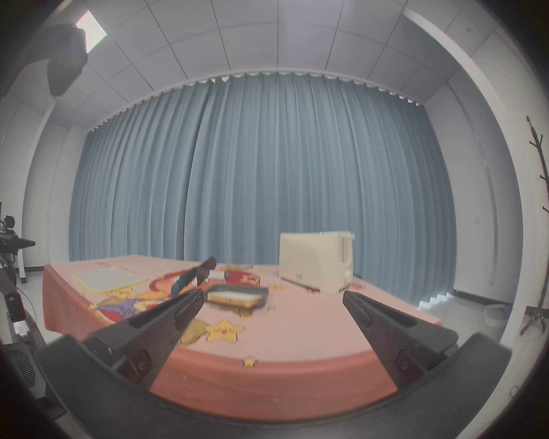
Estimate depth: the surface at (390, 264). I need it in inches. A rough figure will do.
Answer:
That's 46 in.
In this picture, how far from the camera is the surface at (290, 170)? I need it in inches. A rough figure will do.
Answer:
Roughly 50 in from the viewpoint.
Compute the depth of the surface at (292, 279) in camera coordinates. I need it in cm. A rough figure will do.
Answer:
Somewhere near 44 cm.
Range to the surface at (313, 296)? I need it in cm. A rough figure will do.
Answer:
Roughly 33 cm.
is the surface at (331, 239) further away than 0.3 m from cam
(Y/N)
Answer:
Y
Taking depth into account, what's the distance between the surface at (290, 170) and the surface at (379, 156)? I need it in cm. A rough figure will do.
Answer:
That's roughly 96 cm.
